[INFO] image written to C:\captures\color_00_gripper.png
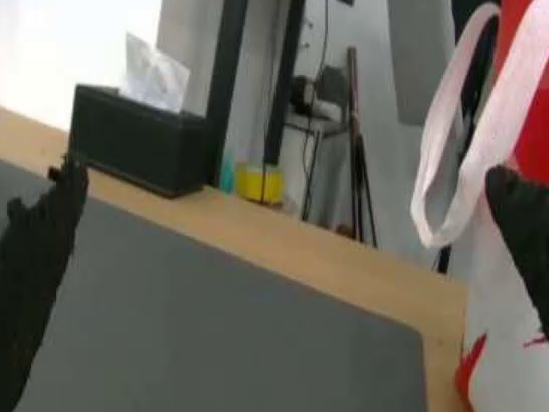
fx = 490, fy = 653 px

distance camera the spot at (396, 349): ~51.2 cm.
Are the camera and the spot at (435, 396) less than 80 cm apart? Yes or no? Yes.
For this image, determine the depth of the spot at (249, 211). ~81.1 cm.
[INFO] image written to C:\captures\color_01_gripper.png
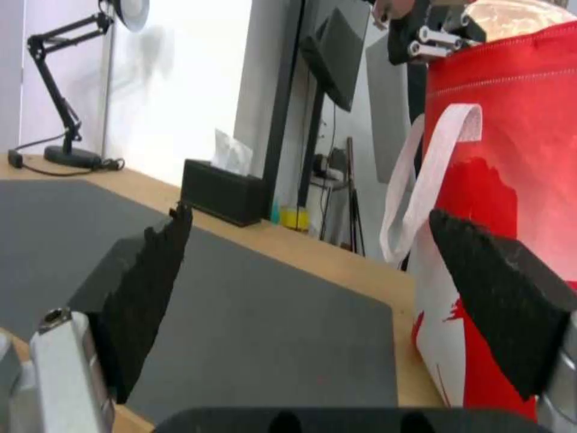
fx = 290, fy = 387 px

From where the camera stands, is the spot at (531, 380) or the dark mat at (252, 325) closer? The spot at (531, 380).
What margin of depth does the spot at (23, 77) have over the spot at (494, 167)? ~91.4 cm.
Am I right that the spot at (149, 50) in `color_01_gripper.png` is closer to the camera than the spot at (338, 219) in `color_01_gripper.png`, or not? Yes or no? Yes.
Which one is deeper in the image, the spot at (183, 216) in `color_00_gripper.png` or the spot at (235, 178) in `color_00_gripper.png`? The spot at (235, 178) in `color_00_gripper.png`.
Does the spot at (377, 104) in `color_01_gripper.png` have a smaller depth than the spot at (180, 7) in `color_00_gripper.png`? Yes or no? No.
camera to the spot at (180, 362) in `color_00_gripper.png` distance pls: ~39.3 cm.
